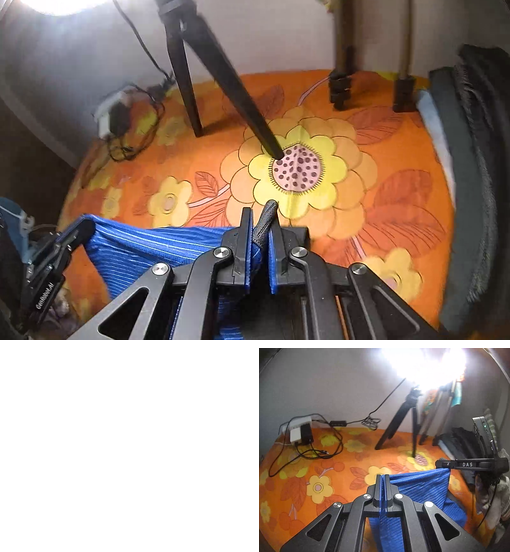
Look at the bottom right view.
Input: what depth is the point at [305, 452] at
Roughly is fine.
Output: around 22 centimeters
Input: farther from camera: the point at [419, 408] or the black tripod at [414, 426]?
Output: the point at [419, 408]
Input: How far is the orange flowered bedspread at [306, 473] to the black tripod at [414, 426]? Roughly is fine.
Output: around 31 centimeters
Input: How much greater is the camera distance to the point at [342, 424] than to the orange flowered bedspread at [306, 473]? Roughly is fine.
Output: around 13 centimeters
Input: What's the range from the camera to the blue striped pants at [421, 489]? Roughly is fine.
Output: around 14 centimeters
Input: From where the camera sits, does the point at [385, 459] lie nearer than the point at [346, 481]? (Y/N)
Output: N
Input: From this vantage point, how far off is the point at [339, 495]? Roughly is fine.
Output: around 17 centimeters
